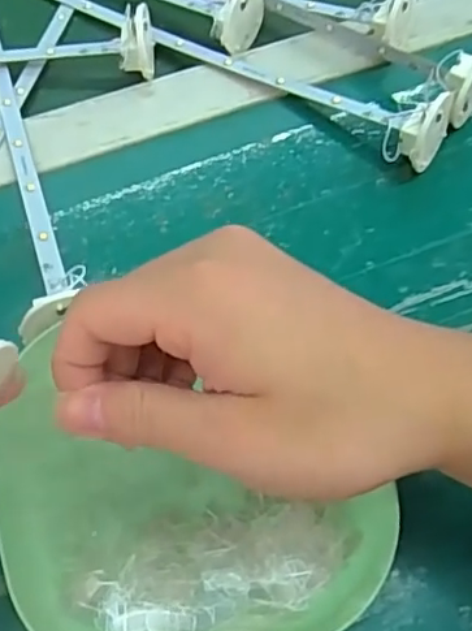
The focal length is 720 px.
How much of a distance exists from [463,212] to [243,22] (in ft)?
0.536

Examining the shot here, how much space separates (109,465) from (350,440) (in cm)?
13.3

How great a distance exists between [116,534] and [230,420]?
0.349 feet

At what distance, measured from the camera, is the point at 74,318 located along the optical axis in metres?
0.217

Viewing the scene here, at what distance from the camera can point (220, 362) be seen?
0.200 meters

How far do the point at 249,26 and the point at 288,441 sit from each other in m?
0.292

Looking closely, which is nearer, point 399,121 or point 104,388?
point 104,388

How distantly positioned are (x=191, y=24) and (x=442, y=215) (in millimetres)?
184

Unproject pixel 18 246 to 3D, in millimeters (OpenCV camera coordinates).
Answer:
(-105, -33, 345)

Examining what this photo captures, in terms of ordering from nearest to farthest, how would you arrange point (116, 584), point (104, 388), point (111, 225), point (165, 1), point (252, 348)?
point (252, 348) < point (104, 388) < point (116, 584) < point (111, 225) < point (165, 1)

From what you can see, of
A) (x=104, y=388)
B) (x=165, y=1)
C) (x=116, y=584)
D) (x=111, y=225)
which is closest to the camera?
(x=104, y=388)

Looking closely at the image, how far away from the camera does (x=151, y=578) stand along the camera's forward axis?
0.883 feet

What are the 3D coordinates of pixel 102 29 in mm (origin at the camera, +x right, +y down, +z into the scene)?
(-80, -170, 427)

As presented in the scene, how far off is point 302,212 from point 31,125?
5.89 inches

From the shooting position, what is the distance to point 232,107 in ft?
1.278

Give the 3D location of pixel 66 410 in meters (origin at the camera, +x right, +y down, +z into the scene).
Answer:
(-0.051, 0.029, 0.217)

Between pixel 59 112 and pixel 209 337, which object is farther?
pixel 59 112

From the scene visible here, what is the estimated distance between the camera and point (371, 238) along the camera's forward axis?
35.5 cm

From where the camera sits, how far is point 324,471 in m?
0.200

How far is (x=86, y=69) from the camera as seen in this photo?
0.409 meters

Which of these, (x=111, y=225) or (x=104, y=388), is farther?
(x=111, y=225)

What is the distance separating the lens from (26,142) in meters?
0.369

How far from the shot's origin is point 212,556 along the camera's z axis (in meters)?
0.273
